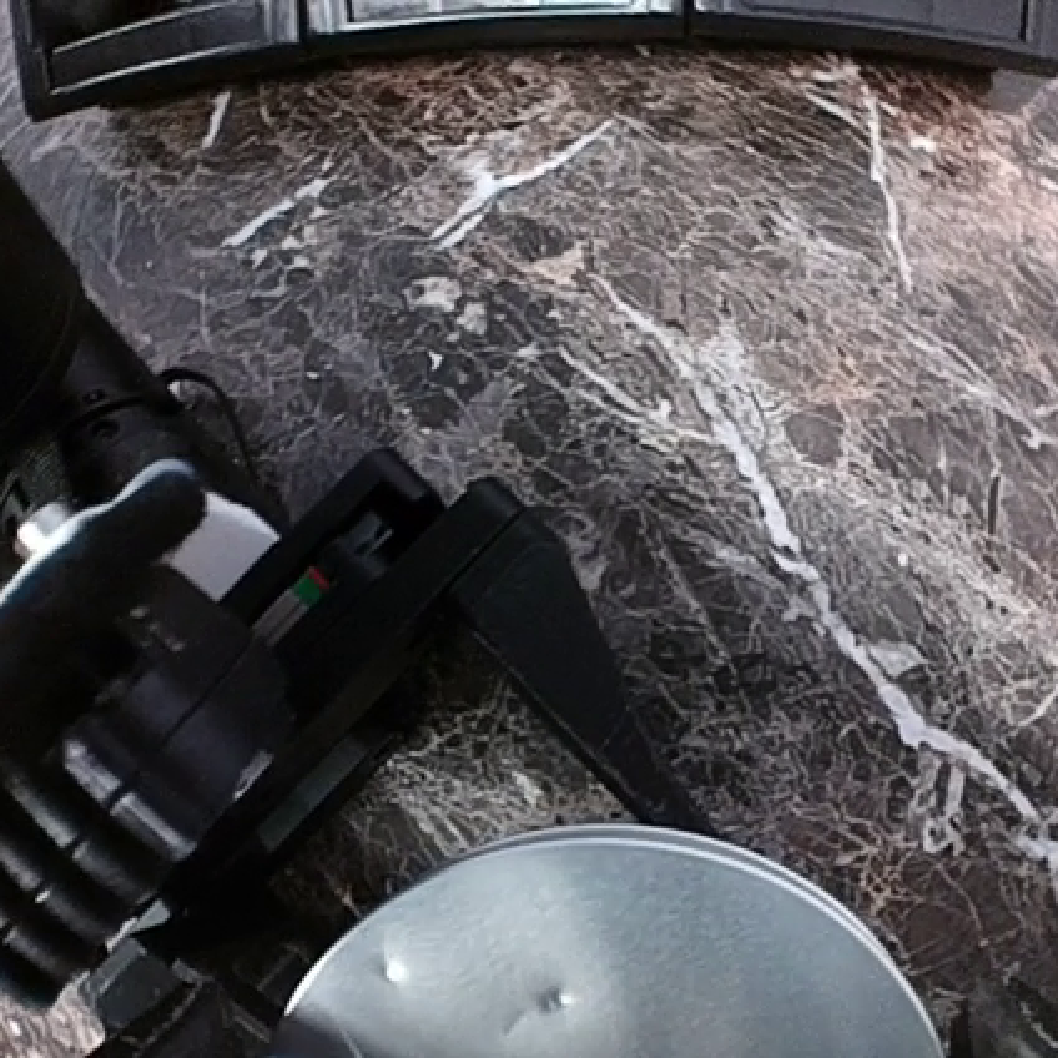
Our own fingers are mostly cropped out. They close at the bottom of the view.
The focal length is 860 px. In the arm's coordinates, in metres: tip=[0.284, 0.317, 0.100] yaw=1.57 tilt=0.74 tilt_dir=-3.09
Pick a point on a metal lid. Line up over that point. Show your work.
Metal lid: at (627, 1011)
Where the gripper would land: (598, 1034)
Gap right in the picture ≈ 0.003 m
Gap up in the picture ≈ 0.004 m
Picture right, in the arm's axes = (cos(yaw), sin(yaw)) = (cos(1.57), sin(1.57)) = (0.001, 1.000)
Picture up, in the arm's axes = (-sin(yaw), cos(yaw)) = (-1.000, 0.001)
Move = gap right * picture right + gap up * picture up = 0.003 * (0.001, 1.000) + 0.004 * (-1.000, 0.001) = (-0.004, 0.003) m
Target = tip + move = (0.284, 0.317) + (-0.004, 0.003) = (0.280, 0.320) m
Length of the move = sqrt((-0.004)^2 + 0.003^2) = 0.005 m
Lined up before moving (within 0.02 m)? 0.005 < 0.02, so yes
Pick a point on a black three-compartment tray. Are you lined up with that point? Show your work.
Black three-compartment tray: at (88, 51)
Where the gripper would land: (598, 1034)
Gap right in the picture ≈ -0.183 m
Gap up in the picture ≈ 0.277 m
Picture right, in the arm's axes = (cos(yaw), sin(yaw)) = (cos(1.57), sin(1.57)) = (0.001, 1.000)
Picture up, in the arm's axes = (-sin(yaw), cos(yaw)) = (-1.000, 0.001)
Move = gap right * picture right + gap up * picture up = -0.183 * (0.001, 1.000) + 0.277 * (-1.000, 0.001) = (-0.277, -0.183) m
Target = tip + move = (0.284, 0.317) + (-0.277, -0.183) = (0.007, 0.134) m
Length of the move = sqrt((-0.277)^2 + (-0.183)^2) = 0.332 m
Lined up (within 0.02 m)? 0.332 >= 0.02, so no
